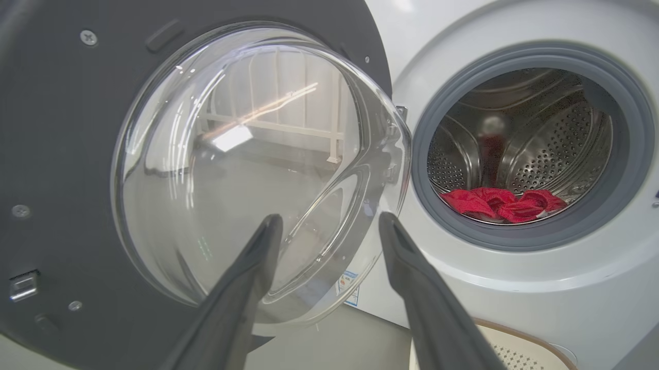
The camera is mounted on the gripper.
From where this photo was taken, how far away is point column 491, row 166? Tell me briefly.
Seen from the camera, point column 491, row 166 lies at a depth of 71.9 cm.
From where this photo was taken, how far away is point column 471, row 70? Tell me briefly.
Seen from the camera, point column 471, row 70 lies at a depth of 37.6 cm.
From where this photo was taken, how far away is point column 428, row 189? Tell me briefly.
Seen from the camera, point column 428, row 189 lies at a depth of 47.6 cm.
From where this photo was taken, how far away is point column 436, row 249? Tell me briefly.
Seen from the camera, point column 436, row 249 lies at a depth of 51.4 cm.
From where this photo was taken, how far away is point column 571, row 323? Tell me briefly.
Seen from the camera, point column 571, row 323 lies at a depth of 43.5 cm.
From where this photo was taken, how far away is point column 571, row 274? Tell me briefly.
Seen from the camera, point column 571, row 274 lies at a depth of 41.7 cm.
